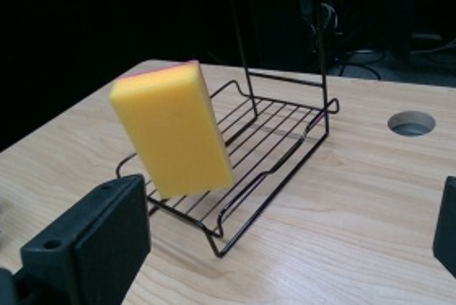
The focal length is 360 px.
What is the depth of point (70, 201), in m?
0.421
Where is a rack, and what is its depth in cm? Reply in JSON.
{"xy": [274, 128], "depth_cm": 44.3}
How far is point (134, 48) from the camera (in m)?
1.099
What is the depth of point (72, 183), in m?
0.447
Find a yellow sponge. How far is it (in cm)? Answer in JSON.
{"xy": [158, 98], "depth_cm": 26.2}
